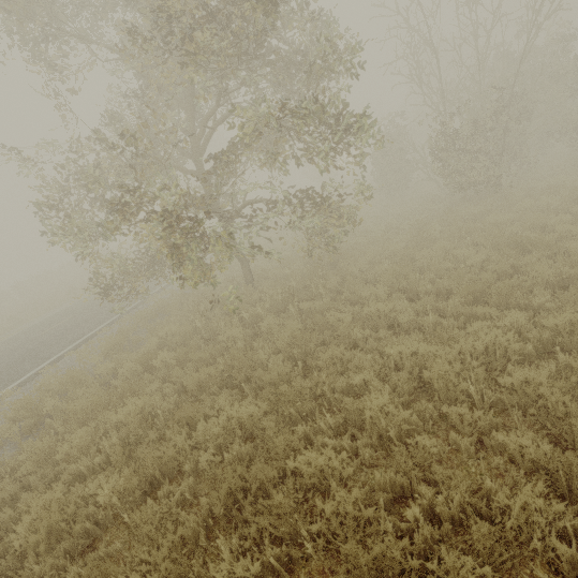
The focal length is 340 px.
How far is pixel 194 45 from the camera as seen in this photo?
6.98 meters

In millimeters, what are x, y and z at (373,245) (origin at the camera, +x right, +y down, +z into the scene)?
(3310, -1689, 13717)

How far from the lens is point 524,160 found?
16866 mm

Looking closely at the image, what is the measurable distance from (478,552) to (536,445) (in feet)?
5.03

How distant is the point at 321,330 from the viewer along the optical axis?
8.15m

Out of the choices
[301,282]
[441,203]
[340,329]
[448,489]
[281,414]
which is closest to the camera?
[448,489]

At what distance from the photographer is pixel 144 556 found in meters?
3.56

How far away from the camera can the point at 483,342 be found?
5472 millimetres

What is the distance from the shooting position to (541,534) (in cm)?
301

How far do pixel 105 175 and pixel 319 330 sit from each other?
772cm

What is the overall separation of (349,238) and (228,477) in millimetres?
12580

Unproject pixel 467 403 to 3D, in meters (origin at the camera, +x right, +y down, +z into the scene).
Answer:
(2.36, 1.54, 4.60)

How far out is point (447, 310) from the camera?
23.9ft

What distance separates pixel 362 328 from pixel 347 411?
2.62 metres

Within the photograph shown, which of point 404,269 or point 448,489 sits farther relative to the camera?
point 404,269

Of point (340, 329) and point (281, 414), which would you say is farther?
point (340, 329)

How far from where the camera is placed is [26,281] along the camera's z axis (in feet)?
112

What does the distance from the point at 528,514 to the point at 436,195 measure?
16.2 metres

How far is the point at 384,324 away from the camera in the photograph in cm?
765

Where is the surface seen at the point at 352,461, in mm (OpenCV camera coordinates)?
(857, 2359, 4605)

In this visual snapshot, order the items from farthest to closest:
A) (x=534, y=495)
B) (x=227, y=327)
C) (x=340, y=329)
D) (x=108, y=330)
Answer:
(x=108, y=330), (x=227, y=327), (x=340, y=329), (x=534, y=495)

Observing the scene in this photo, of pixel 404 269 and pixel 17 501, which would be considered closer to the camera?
pixel 17 501

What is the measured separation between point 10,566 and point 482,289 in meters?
9.02
